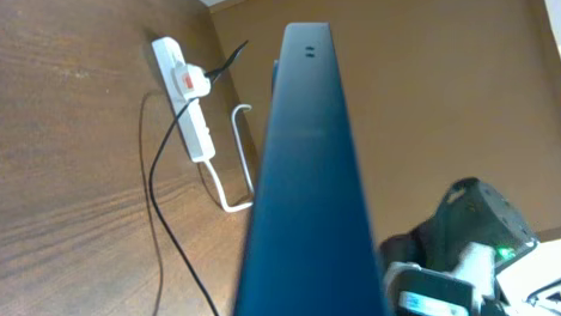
Q1. Relative to the camera, is the point at (510, 98) nearer than the point at (196, 293)? Format: JSON
A1. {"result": false}

Q2. Please tell me the depth of the point at (261, 10) as seen from the camera. In cm, please. Format: JSON
A2. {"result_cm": 105.0}

Q3. Estimate how far the point at (196, 293) lies from the point at (261, 10) in the physical scene. In cm, please. Format: JSON
A3. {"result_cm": 78.1}

